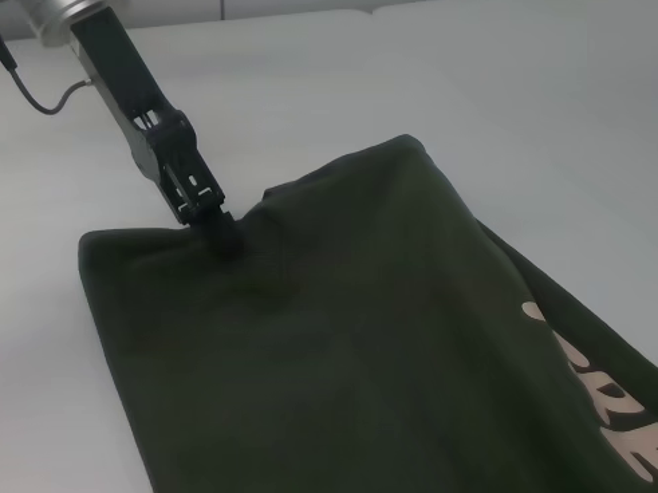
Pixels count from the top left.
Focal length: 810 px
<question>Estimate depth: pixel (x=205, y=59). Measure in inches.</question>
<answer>30.3 inches</answer>
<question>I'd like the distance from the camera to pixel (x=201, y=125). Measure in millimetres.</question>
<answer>657 millimetres</answer>
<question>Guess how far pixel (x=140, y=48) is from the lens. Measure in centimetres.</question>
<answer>78.4 centimetres</answer>
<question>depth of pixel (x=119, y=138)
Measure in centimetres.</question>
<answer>63.6 centimetres</answer>
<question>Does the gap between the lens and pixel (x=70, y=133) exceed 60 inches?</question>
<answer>nope</answer>
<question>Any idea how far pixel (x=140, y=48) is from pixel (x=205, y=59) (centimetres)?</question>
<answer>6.9 centimetres</answer>
